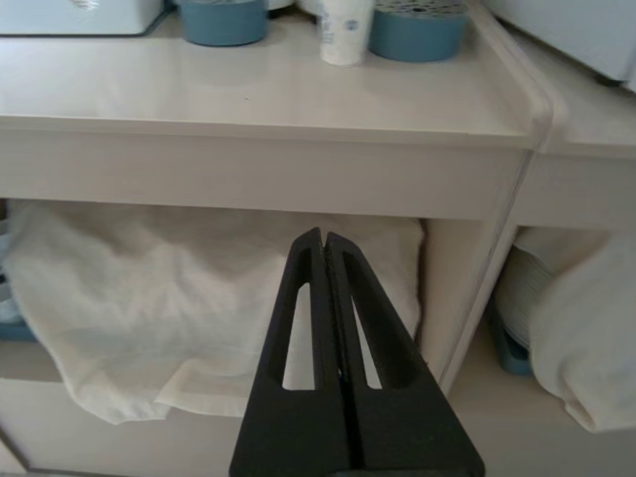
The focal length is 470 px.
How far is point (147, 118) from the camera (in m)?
0.461
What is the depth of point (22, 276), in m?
0.796
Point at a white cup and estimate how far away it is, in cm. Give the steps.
Position in the image: (344, 28)
Edges: (321, 33), (369, 33)
Size in the image = 369 - 321 = 48 px
True size ~ 5.6 cm
Distance = focal length * true size / size in the image = 470 * 5.6 / 48 = 54.8 cm
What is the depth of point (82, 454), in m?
0.987
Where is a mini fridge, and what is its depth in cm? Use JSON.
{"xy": [579, 28], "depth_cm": 53.4}
